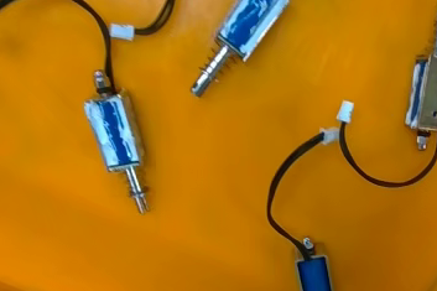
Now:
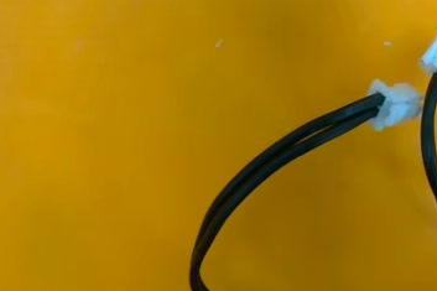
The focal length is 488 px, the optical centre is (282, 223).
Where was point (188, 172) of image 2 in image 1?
[260, 176]
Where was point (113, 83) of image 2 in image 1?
[228, 146]
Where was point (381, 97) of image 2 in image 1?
[323, 133]
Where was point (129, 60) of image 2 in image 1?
[233, 136]
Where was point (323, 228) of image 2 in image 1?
[321, 193]
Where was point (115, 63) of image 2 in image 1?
[228, 138]
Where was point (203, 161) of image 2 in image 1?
[266, 171]
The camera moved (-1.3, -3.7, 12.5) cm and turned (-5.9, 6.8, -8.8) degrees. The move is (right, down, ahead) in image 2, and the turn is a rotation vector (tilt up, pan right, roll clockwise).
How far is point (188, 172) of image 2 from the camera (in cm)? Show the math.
Match in image 1: (260, 176)
Lens distortion: small
With the camera's turn undone = (260, 176) rotated by (5.9, -6.8, 8.8) degrees = (212, 116)
Parallax in y = 116 − 172 = -56 px
Pixels from centre = 116 − 223 = -107 px
Depth = (focal length × move down − pixels from centre × move ahead) / parallax = (488 × (-3.7) − (-107) × 12.5) / (-56) = (-1805.6 − (-1337.5)) / (-56) = -468.1 / (-56) = 8.4 cm
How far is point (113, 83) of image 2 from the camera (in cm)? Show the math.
Match in image 1: (228, 146)
Lens distortion: small
With the camera's turn undone = (228, 146) rotated by (5.9, -6.8, 8.8) degrees = (184, 79)
Parallax in x = 184 − 113 = 71 px
Pixels from centre = 184 − 282 = -98 px
Depth = (focal length × move right − pixels from centre × move ahead) / parallax = (488 × (-1.3) − (-98) × 12.5) / 71 = (-634.4 − (-1225)) / 71 = 590.6 / 71 = 8.3 cm
